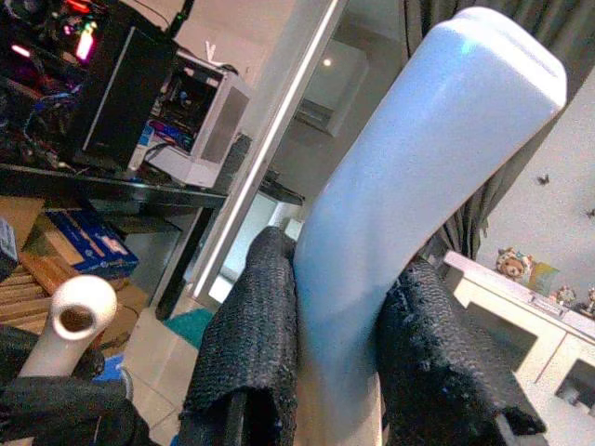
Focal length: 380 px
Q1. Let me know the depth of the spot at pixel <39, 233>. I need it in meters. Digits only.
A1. 0.94

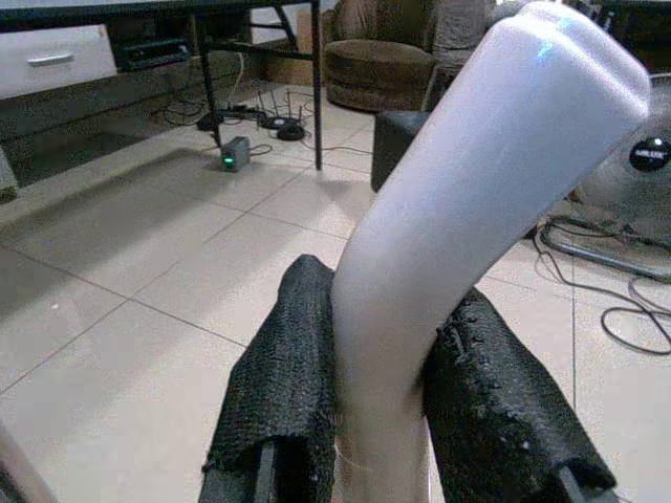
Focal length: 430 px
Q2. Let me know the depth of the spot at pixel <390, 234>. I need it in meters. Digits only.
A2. 0.07

